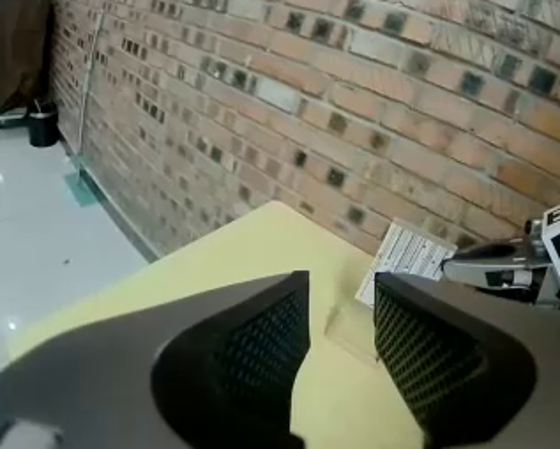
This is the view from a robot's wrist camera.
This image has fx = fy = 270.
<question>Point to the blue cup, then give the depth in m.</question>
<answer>I can't find the blue cup in this picture.</answer>
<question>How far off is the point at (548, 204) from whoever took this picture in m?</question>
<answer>approx. 0.356 m</answer>
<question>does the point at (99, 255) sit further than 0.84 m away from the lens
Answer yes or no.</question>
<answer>yes</answer>
